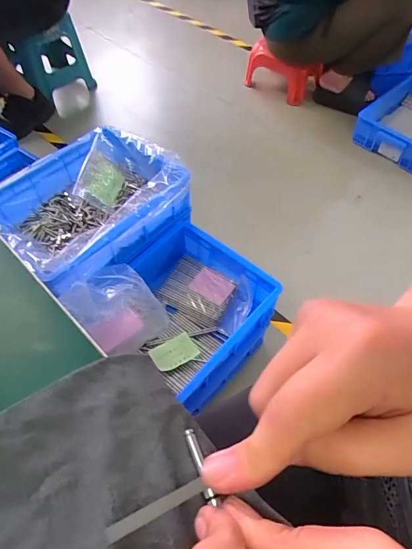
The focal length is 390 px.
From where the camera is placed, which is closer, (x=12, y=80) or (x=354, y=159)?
(x=12, y=80)

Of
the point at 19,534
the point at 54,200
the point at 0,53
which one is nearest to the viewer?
the point at 19,534

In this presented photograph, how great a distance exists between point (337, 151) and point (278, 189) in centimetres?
26.8

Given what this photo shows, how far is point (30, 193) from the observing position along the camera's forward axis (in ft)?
2.904

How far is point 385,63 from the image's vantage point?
4.590ft

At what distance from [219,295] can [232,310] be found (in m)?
0.049

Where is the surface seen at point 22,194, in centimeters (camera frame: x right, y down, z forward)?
(-40.7, -17.8, 87.1)

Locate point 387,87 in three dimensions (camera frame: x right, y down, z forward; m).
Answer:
(0.661, -0.679, 1.423)

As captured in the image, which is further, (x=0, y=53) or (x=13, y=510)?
(x=0, y=53)

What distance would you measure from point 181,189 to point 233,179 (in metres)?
0.781

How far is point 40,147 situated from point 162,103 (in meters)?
0.438

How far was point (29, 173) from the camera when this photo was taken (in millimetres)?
862

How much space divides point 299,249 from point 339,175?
364 millimetres

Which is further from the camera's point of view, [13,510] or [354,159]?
[354,159]

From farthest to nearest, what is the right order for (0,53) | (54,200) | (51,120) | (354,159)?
(354,159), (51,120), (0,53), (54,200)

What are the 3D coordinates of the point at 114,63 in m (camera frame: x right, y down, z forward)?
(-0.357, -0.826, 1.550)

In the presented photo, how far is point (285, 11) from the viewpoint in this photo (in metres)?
1.303

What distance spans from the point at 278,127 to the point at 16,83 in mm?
919

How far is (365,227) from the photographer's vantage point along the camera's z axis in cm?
170.5

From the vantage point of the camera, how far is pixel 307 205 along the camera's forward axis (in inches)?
64.36

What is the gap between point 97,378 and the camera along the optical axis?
0.174 meters

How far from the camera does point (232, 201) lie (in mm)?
1657

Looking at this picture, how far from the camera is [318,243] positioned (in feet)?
5.755
